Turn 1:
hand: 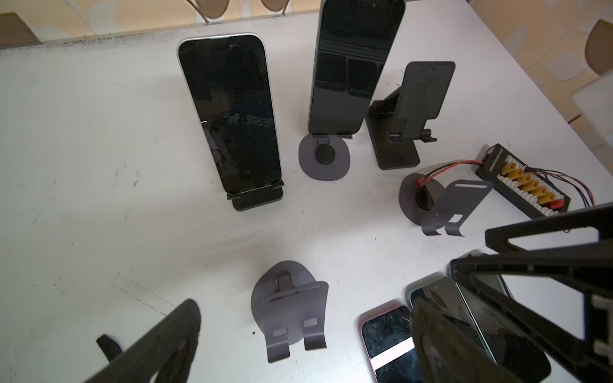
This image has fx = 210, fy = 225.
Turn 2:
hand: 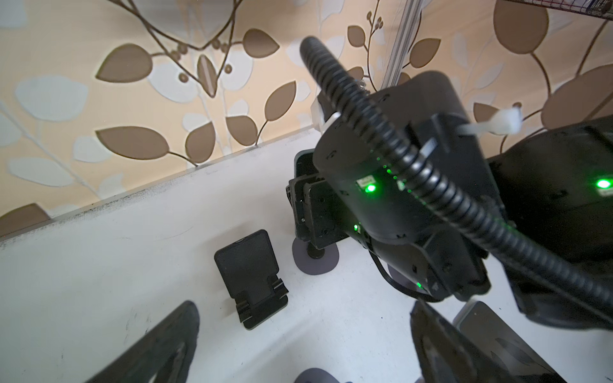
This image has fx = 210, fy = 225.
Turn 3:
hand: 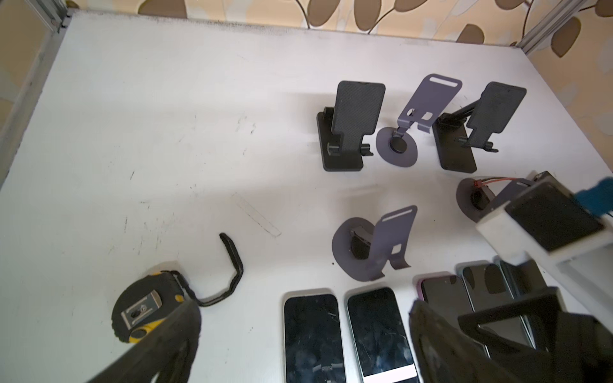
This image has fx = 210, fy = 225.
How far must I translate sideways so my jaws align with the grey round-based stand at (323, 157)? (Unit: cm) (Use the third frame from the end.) Right 3.1 cm.
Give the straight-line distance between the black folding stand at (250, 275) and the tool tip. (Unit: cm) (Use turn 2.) About 20.3 cm.
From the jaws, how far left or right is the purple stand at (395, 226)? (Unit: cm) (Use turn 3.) Right 10.1 cm.
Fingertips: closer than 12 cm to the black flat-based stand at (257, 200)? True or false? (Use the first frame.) False.
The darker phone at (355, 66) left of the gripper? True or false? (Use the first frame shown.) False.
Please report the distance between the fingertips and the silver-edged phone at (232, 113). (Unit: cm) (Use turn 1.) About 18.0 cm.
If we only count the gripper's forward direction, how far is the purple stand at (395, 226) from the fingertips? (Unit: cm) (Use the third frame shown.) About 13.3 cm.
